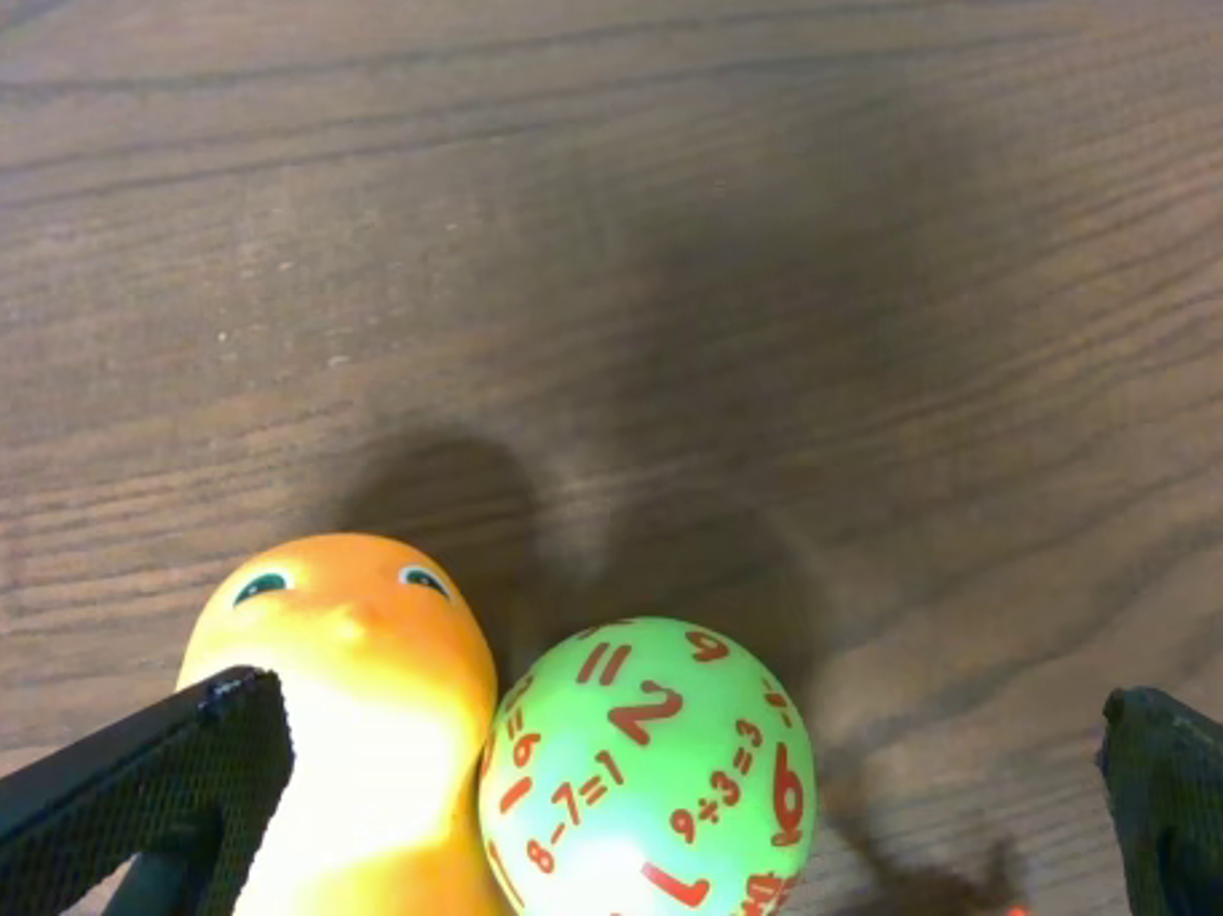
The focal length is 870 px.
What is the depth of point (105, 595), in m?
0.218
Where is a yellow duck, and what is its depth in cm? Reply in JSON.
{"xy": [341, 612], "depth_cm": 15.6}
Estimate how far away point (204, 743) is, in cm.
8.2
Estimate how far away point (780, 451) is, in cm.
22.5
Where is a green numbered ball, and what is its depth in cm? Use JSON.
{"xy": [646, 796], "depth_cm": 14.4}
